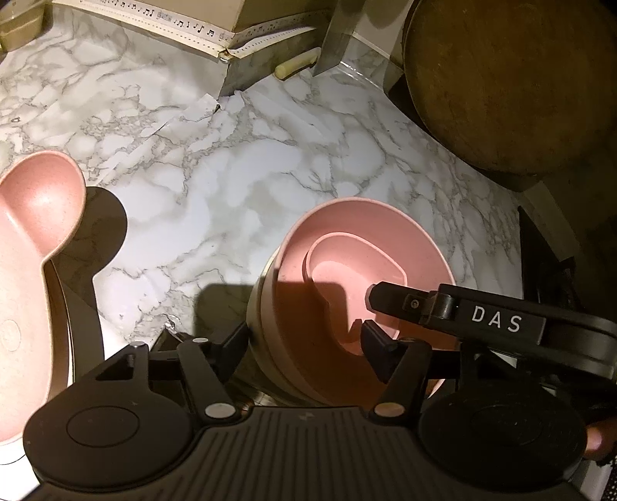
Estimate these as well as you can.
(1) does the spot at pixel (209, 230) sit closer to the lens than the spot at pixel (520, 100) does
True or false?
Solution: true
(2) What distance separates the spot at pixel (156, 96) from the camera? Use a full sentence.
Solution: Measured from the camera, the spot at pixel (156, 96) is 23.4 centimeters away.
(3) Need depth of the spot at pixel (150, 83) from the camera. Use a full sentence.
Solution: Relative to the camera, the spot at pixel (150, 83) sits at a depth of 23.7 centimeters.
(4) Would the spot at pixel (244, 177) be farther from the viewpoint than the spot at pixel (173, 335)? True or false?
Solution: true
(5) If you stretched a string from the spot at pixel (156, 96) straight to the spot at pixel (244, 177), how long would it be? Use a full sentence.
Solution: The Euclidean distance from the spot at pixel (156, 96) to the spot at pixel (244, 177) measures 13.9 centimeters.
